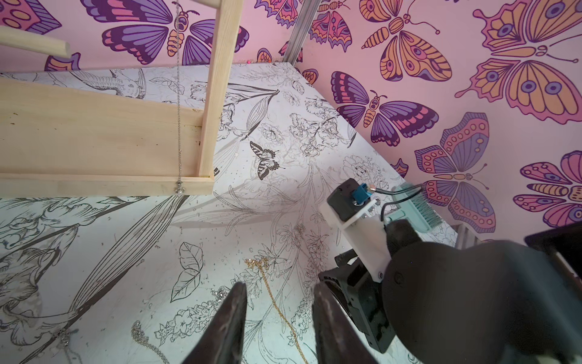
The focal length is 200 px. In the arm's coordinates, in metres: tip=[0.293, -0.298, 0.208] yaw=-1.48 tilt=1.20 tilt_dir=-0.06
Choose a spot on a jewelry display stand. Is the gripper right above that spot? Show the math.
Jewelry display stand: pixel (94, 139)
Going straight down, the gripper lands at: (217, 335)
Gap right in the image ≈ -0.222 m
Gap up in the image ≈ 0.213 m
Image right, in the arm's axes = (cos(yaw), sin(yaw)) = (cos(-1.48), sin(-1.48)) = (0.091, -0.996)
Image up, in the arm's axes = (-sin(yaw), cos(yaw)) = (0.996, 0.091)
Move = gap right × image right + gap up × image up = -0.222 × (0.091, -0.996) + 0.213 × (0.996, 0.091) = (0.192, 0.240) m
Goal = tip + move = (0.293, -0.298) + (0.192, 0.240) = (0.485, -0.058) m
Distance to move = √(0.192² + 0.240²) = 0.307 m
Lined up (within 0.02 m)? 0.307 ≥ 0.02, so no
